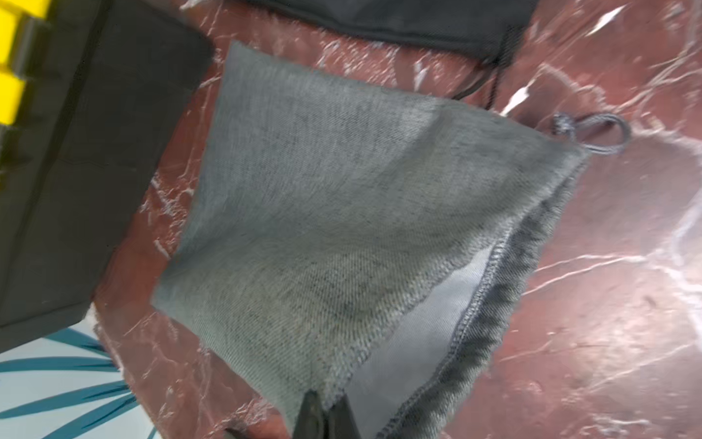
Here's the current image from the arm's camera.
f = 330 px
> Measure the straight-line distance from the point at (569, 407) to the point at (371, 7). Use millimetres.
about 252 mm
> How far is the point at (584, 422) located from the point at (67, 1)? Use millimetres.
about 340 mm
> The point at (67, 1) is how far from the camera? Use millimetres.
about 145 mm
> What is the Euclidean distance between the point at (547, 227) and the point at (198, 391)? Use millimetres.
about 313 mm
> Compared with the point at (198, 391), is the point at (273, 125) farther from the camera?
no
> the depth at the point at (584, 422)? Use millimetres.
about 201 mm
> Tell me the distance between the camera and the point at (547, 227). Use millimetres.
about 174 mm
